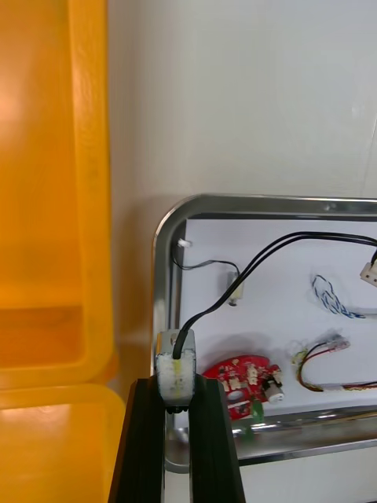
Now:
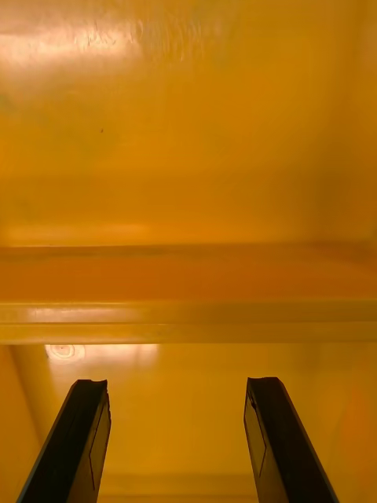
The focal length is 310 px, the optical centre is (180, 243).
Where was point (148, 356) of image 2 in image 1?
out of view
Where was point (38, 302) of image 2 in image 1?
out of view
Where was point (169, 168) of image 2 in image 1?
out of view
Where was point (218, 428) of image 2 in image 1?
out of view
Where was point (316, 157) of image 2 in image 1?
[13, 234]
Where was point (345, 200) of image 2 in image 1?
[50, 270]
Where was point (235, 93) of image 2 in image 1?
out of view
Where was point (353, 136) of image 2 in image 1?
[42, 217]
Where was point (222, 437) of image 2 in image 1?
out of view
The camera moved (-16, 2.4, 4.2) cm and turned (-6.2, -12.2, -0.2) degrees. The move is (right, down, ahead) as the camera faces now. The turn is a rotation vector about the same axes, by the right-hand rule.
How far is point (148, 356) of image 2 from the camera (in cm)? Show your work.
Same point in image 1: out of view, so can't triangulate
Depth by eye ≈ 26.5 cm
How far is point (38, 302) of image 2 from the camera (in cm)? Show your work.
Same point in image 1: out of view, so can't triangulate
Depth by eye ≈ 17.1 cm
